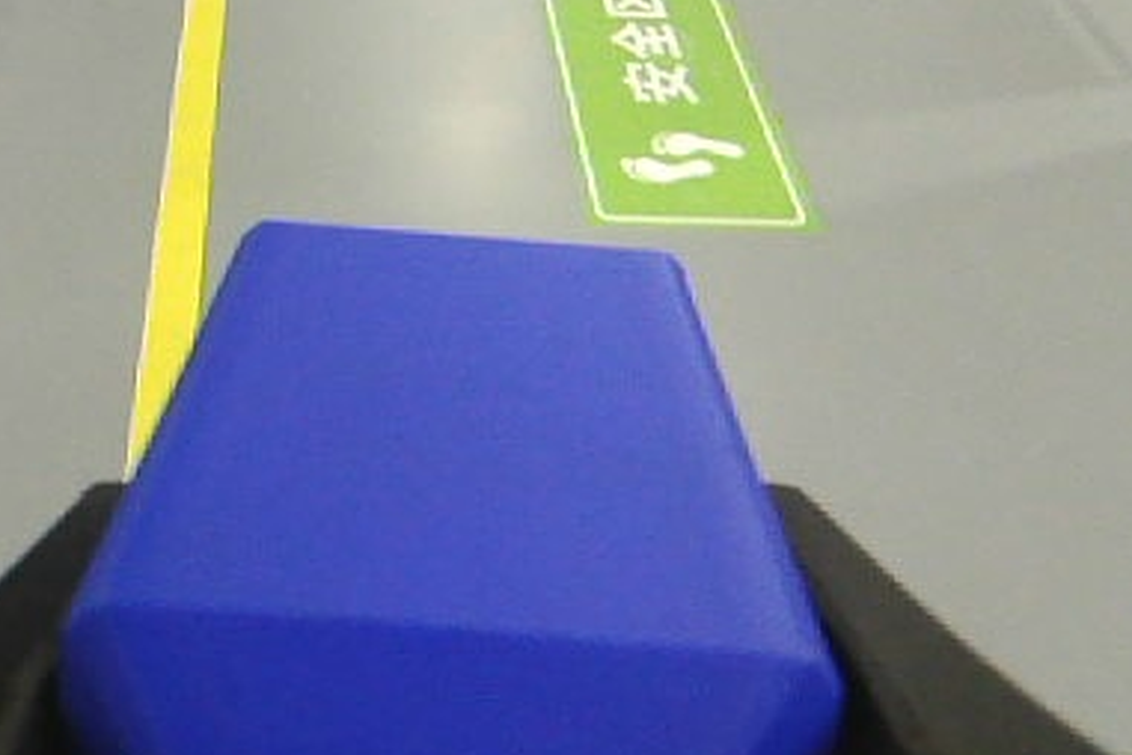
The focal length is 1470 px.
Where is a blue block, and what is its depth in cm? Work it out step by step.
Position in the image: (453, 545)
Opposite edges: (75, 603), (812, 603)
Size in the image = 812 - 75 = 737 px
True size: about 4.7 cm
Depth = focal length * true size / size in the image = 1470 * 4.7 / 737 = 9.4 cm
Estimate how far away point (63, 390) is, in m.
1.48
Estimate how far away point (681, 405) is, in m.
0.12
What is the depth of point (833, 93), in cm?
205.3
